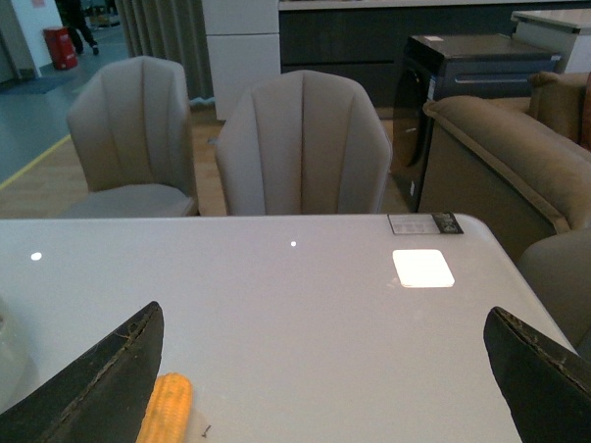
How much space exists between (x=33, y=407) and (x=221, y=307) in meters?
0.545

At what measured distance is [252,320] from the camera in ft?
1.866

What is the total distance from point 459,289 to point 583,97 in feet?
3.975

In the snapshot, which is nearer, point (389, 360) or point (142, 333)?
point (142, 333)

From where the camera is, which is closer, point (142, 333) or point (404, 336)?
point (142, 333)

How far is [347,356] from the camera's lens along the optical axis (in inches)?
20.22

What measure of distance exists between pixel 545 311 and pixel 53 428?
0.672 m

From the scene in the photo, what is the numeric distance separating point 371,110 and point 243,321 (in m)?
0.683

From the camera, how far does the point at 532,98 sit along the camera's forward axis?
1.542 metres

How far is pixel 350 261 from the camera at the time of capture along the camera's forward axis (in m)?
0.692

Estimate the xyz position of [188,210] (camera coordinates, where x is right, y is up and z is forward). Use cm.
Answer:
(-38.4, 4.0, 140.0)

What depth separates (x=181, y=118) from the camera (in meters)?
1.294

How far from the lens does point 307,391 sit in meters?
0.465

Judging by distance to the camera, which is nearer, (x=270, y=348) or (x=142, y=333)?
(x=142, y=333)

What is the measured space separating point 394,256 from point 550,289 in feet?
0.846

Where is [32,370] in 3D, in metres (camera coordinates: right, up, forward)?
(-0.334, -0.190, 0.484)

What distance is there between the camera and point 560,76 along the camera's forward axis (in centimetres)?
144.3

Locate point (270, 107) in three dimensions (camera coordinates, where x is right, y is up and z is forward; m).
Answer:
(-0.066, 0.297, 1.022)

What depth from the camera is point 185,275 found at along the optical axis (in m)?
0.663

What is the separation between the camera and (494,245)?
724mm

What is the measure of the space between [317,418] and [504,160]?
1.108 metres

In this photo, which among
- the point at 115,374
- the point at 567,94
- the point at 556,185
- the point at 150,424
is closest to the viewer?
the point at 115,374

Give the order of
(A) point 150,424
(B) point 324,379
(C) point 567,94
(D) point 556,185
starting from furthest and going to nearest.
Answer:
(C) point 567,94 → (D) point 556,185 → (B) point 324,379 → (A) point 150,424
